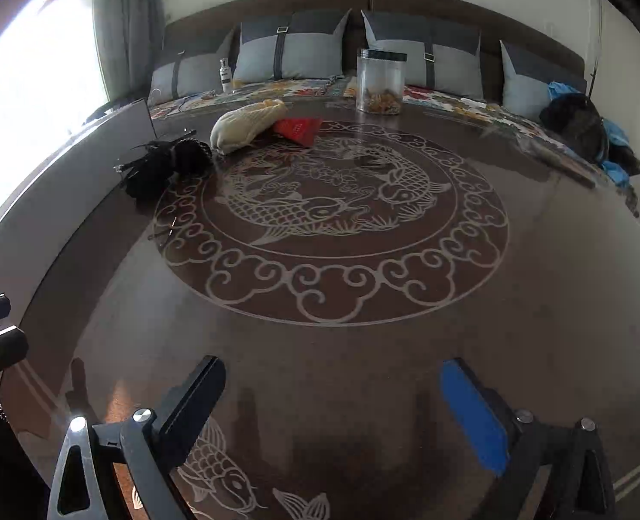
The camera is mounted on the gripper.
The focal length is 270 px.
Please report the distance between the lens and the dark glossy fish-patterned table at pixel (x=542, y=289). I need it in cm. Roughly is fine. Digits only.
15
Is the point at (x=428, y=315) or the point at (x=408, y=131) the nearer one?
point at (x=428, y=315)
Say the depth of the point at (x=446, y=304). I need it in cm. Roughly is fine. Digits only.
15
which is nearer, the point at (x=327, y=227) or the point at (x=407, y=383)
point at (x=407, y=383)
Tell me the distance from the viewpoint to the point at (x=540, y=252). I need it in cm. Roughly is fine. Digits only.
18
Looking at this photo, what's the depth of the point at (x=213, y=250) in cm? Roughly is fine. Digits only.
19
